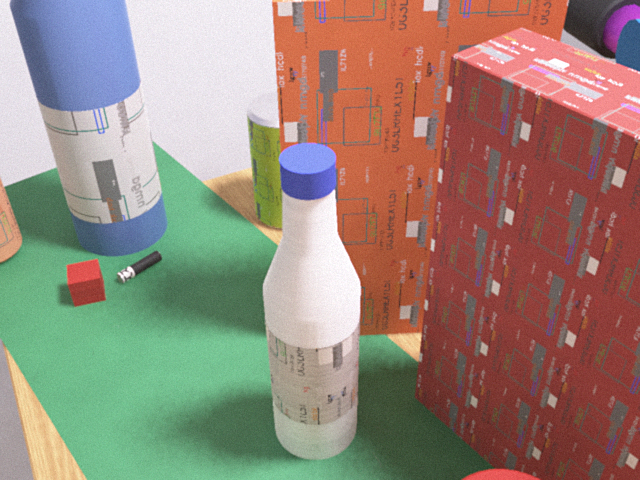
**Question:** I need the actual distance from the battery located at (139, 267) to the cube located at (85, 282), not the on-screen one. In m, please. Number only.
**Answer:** 0.055

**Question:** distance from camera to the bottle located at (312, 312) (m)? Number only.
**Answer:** 0.413

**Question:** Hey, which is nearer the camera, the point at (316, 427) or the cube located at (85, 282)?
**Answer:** point at (316, 427)

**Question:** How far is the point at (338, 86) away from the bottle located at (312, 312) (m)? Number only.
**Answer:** 0.144

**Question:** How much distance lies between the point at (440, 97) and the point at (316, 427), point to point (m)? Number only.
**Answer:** 0.233

